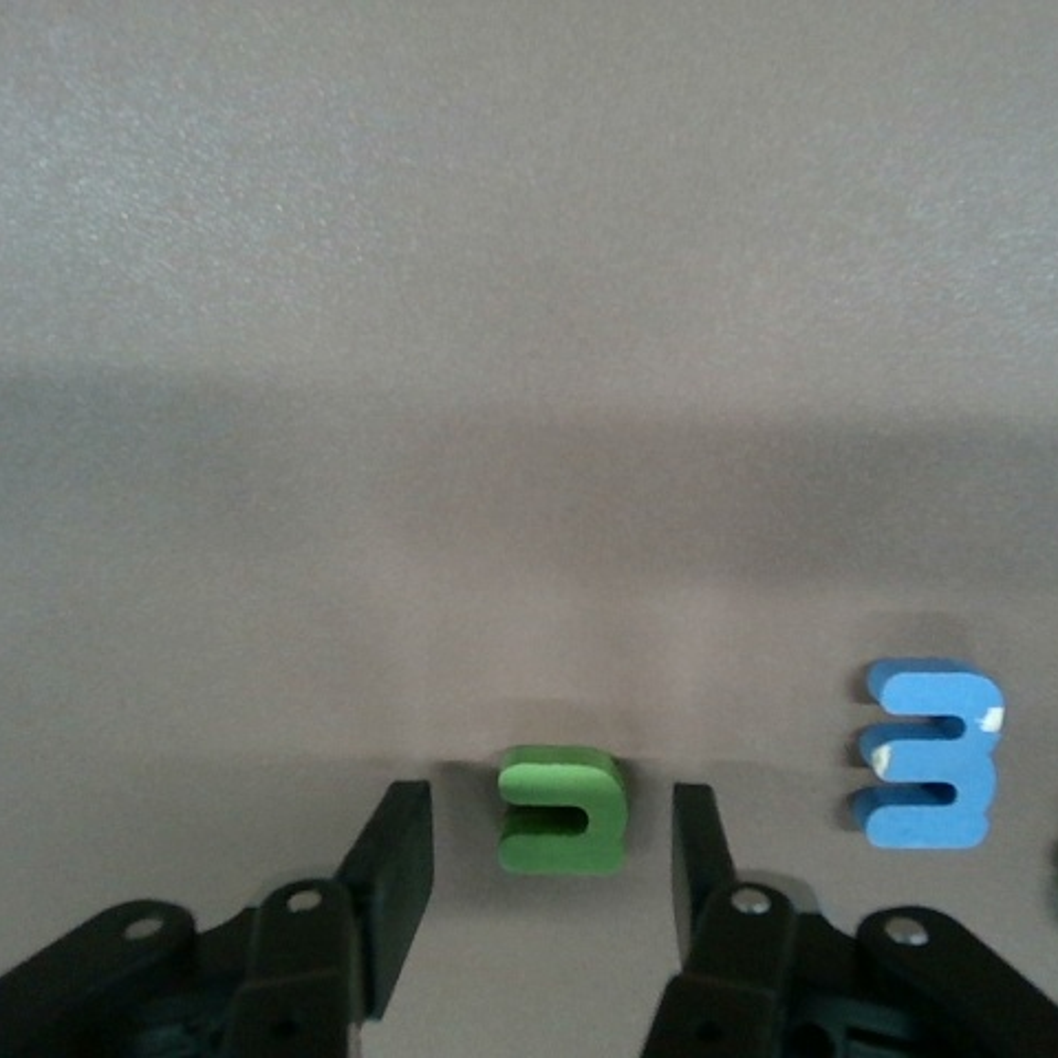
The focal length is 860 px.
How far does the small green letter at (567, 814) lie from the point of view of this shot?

16.7 centimeters.

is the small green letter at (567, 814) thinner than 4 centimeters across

Yes.

